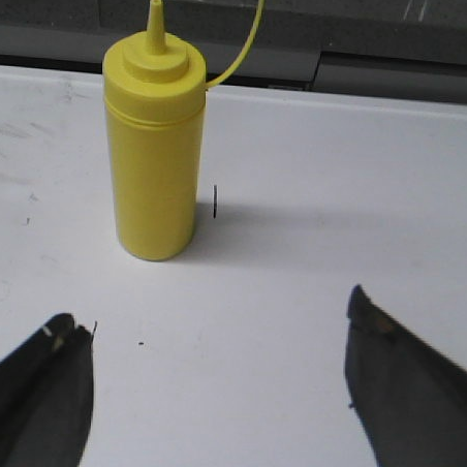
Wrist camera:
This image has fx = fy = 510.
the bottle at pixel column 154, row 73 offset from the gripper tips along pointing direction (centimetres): 19
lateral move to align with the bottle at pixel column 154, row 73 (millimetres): left by 32
